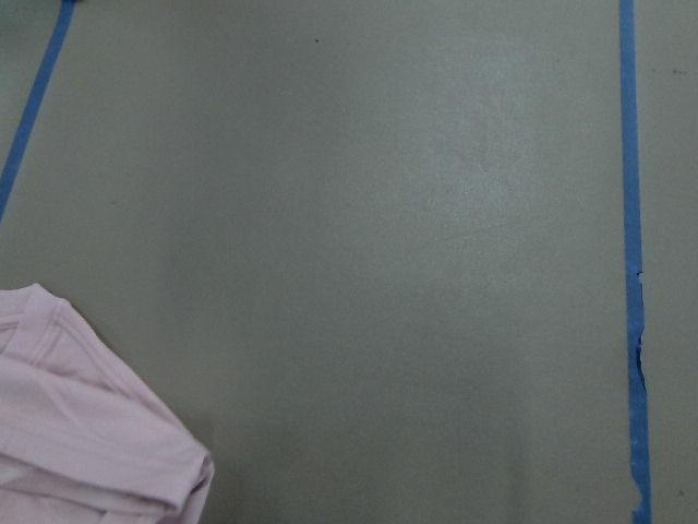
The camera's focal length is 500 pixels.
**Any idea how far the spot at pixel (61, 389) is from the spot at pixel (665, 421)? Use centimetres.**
34.2cm

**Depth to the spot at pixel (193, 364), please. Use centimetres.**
29.4cm

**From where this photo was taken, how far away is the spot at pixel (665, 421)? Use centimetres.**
27.9cm

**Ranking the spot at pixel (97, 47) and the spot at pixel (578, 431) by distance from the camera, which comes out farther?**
the spot at pixel (97, 47)

